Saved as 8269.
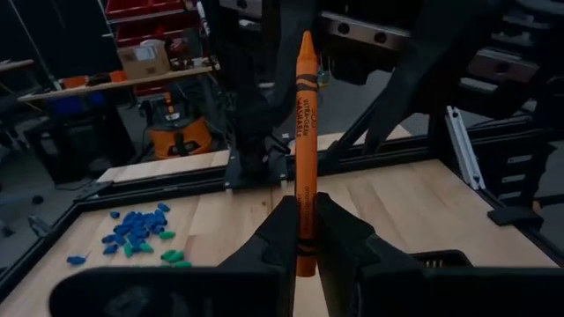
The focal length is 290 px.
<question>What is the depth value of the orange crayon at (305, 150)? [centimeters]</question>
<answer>10.7 cm.</answer>
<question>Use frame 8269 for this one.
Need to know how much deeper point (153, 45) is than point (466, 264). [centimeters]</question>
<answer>201.1 cm.</answer>
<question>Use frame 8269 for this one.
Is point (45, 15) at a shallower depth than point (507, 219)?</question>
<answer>No.</answer>
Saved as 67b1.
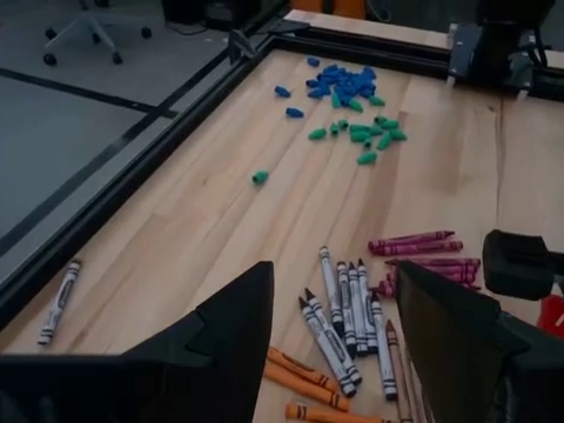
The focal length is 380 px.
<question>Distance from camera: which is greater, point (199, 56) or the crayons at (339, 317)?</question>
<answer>Point (199, 56).</answer>
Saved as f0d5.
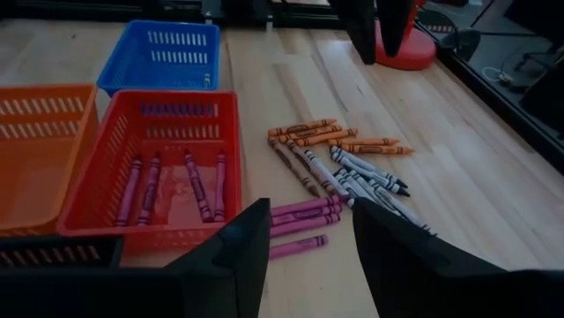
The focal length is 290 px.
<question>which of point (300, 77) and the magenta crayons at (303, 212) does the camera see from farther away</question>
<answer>Point (300, 77).</answer>
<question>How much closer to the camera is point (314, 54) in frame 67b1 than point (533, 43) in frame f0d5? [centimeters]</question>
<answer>211.6 cm.</answer>
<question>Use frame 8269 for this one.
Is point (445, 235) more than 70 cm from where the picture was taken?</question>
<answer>No.</answer>
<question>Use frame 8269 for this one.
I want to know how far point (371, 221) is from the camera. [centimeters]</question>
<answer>43.8 cm.</answer>
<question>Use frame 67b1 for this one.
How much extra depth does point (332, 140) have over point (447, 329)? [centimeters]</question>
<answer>42.3 cm.</answer>
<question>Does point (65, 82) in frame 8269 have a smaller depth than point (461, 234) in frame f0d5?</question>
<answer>No.</answer>
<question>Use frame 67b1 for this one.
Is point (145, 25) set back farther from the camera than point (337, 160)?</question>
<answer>Yes.</answer>
